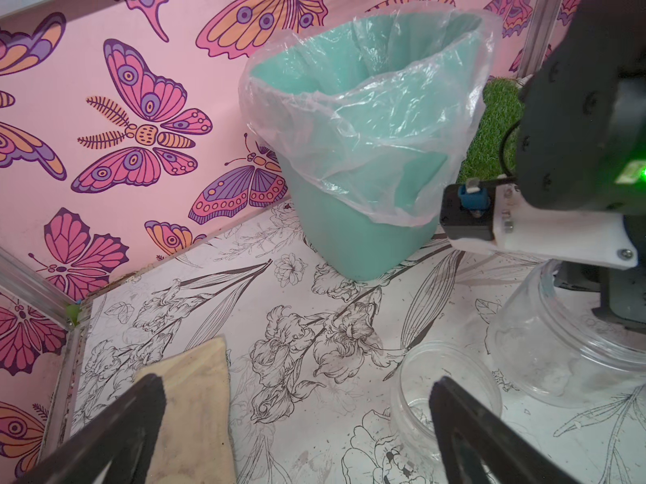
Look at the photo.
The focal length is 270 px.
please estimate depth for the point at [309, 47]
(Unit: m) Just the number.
0.35
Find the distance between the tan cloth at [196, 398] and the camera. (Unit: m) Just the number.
0.33
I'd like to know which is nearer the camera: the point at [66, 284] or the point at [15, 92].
point at [15, 92]
